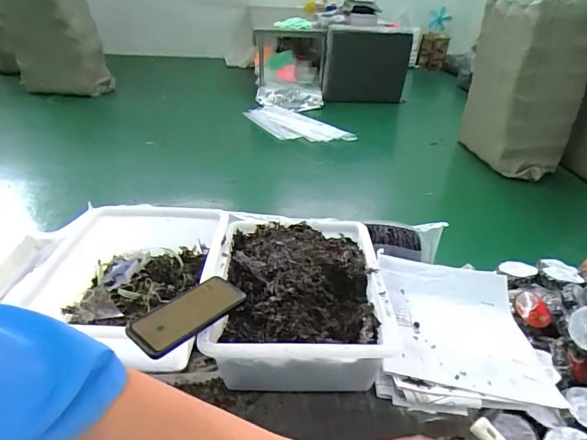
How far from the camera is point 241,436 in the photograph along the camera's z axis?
13.08 inches

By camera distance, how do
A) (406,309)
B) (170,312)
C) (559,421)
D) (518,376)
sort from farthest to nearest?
(559,421) > (406,309) > (518,376) > (170,312)

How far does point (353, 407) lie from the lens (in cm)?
66.9

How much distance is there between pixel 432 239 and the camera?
1.073m

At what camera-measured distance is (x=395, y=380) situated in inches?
25.31

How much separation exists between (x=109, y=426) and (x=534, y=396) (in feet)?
1.992

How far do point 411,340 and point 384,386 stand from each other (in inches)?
5.08

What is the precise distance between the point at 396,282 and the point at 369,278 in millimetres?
185

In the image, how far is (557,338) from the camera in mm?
1545

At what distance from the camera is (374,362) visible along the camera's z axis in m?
0.595

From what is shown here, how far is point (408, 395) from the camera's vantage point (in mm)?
635

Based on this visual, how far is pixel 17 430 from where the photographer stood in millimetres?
273

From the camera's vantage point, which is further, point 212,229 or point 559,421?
point 559,421

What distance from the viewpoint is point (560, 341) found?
5.020 feet

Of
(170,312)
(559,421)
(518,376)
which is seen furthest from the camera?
(559,421)

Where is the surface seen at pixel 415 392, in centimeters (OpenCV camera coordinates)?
(18.1, 25.5, 63.4)

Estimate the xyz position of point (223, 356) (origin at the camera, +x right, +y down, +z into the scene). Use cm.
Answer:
(-9.4, 18.3, 57.4)

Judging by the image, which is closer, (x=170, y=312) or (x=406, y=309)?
(x=170, y=312)

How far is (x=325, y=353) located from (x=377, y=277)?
0.601ft

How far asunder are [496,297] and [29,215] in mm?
2541

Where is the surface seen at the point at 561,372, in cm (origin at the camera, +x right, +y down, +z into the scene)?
(91.7, 52.2, 146.5)

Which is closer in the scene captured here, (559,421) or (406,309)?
(406,309)

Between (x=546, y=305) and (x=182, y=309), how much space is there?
1460 millimetres
